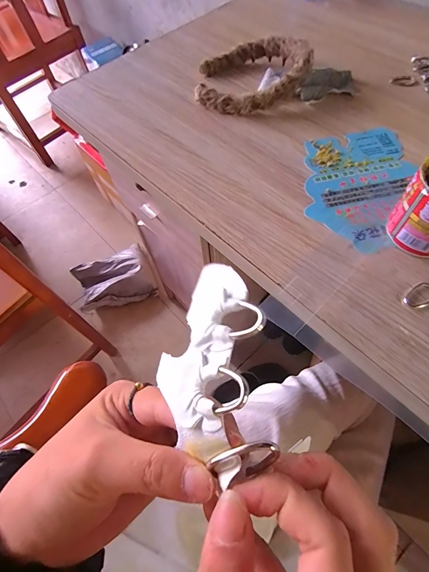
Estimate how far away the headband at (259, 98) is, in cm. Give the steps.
Edges: (195, 96), (313, 56)
Real span ~ 17.6 cm
Span in pixels = sqrt((313 - 195)**2 + (96 - 56)**2) = 125 px
Focal length ~ 310 px
Distance from the camera = focal length * real span / span in pixels = 310 * 17.6 / 125 = 43.6 cm
